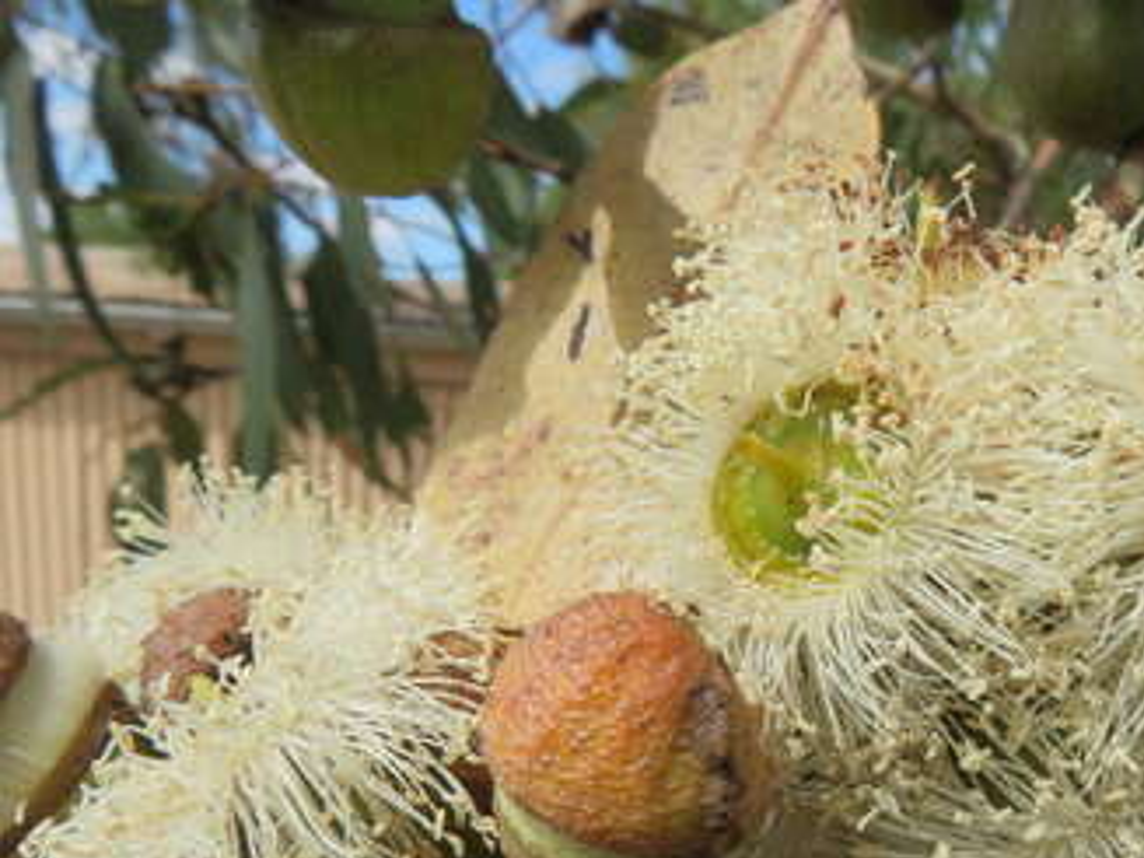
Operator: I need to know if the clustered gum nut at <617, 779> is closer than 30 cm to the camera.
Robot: Yes
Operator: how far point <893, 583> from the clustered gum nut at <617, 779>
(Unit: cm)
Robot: About 2.9 cm
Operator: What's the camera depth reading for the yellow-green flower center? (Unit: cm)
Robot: About 15.5 cm
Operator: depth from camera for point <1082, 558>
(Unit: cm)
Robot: About 14.4 cm
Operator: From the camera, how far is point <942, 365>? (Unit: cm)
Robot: About 14.7 cm
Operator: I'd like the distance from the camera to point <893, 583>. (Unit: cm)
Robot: About 14.8 cm
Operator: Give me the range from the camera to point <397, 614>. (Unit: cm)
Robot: About 15.1 cm
